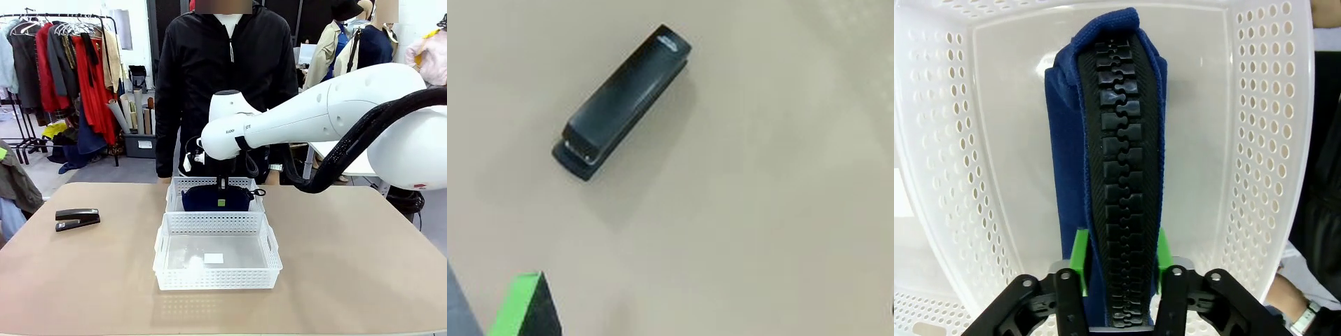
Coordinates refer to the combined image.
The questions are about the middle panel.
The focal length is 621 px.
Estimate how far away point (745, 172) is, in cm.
45.1
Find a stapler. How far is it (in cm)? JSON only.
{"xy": [624, 104], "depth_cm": 39.4}
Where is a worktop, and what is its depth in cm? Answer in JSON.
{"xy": [800, 248], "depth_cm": 43.9}
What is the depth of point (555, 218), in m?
0.414
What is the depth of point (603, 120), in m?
0.386
